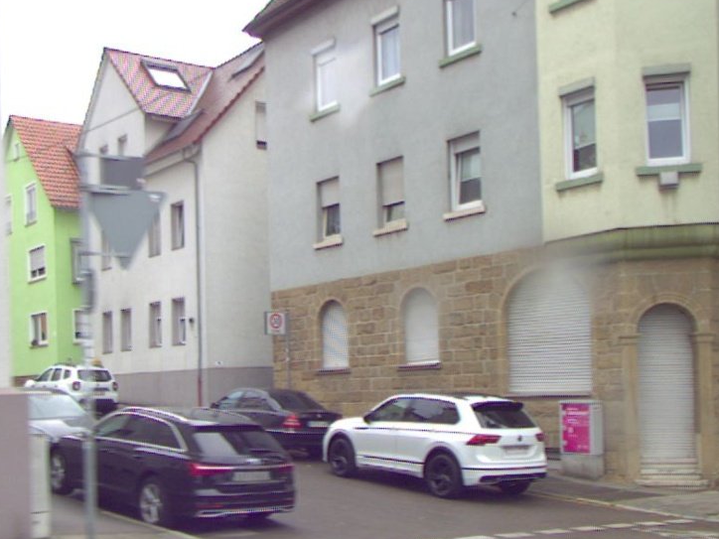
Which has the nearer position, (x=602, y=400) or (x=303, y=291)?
(x=602, y=400)

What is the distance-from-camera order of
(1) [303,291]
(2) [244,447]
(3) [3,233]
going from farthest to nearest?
(1) [303,291] → (2) [244,447] → (3) [3,233]

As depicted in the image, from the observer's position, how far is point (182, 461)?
39.1 ft

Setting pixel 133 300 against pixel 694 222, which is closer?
pixel 694 222

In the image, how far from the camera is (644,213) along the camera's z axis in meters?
18.2

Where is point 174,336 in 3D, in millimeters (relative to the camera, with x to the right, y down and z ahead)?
(-6054, 2070, 31405)

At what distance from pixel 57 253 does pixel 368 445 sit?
26.1 meters

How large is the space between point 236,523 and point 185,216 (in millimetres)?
19633

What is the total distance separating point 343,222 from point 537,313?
637 cm

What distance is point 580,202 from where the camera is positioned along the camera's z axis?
1874cm

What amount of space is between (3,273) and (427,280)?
1333 cm

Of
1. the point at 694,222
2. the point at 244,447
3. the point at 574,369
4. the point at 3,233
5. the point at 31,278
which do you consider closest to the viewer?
the point at 3,233

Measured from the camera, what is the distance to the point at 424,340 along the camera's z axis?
2271cm

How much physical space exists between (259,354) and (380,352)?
819 cm

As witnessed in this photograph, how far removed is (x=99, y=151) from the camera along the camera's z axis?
9114 mm

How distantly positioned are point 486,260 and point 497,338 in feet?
5.26

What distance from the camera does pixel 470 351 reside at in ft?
70.0

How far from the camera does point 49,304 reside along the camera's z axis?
39.7m

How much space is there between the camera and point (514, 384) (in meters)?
20.7

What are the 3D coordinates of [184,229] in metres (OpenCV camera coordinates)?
(-5.58, -1.23, 30.83)

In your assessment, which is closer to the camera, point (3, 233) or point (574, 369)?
point (3, 233)

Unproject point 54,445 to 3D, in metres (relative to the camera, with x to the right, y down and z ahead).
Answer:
(-4.67, 2.56, 14.39)

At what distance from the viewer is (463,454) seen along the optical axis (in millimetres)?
15800
